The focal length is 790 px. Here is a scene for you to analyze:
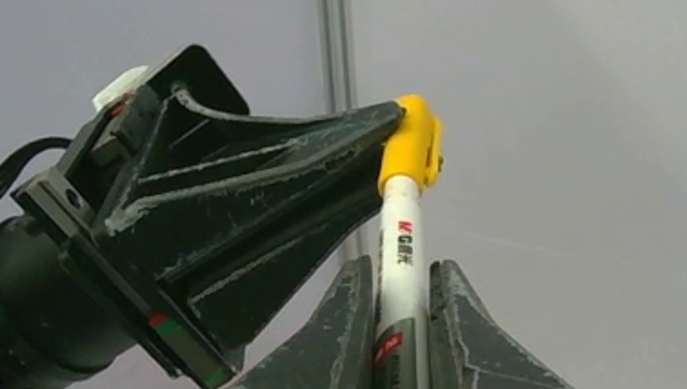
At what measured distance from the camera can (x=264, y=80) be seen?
37.32 inches

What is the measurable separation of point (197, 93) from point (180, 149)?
8.0cm

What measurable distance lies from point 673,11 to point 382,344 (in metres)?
0.672

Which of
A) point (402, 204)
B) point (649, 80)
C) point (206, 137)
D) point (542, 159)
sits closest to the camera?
point (402, 204)

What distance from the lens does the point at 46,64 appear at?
2.638 feet

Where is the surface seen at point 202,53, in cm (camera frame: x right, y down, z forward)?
(-5.9, -6.0, 33.9)

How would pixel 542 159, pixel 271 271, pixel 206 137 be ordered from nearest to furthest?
pixel 271 271 < pixel 206 137 < pixel 542 159

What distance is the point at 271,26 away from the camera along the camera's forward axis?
0.943m

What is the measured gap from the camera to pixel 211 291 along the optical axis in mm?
222

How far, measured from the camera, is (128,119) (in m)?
0.264

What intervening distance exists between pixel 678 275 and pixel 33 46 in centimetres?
66.9

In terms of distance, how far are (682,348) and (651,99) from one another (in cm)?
24.6

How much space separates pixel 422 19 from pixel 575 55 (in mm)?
201

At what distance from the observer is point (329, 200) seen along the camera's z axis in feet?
0.708

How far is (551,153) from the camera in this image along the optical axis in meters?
0.803

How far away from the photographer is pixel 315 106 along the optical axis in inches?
39.27

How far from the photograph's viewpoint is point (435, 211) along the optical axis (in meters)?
0.941

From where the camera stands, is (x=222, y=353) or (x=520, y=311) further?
(x=520, y=311)

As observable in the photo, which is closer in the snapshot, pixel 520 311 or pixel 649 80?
pixel 649 80

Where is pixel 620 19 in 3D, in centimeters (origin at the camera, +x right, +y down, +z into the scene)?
(26.2, -16.5, 71.7)

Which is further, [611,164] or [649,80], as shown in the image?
[611,164]

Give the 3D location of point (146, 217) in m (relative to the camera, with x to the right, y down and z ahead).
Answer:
(-0.051, 0.006, 0.211)
